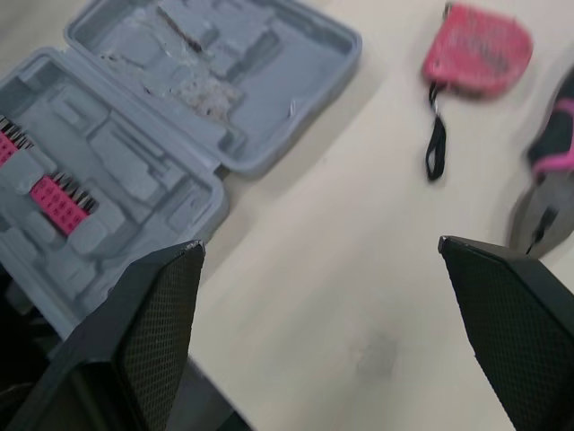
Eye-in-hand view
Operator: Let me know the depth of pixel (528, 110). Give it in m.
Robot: 0.212 m.
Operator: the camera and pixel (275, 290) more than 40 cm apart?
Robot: No.
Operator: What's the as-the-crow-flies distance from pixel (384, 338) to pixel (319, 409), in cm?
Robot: 4.8 cm.
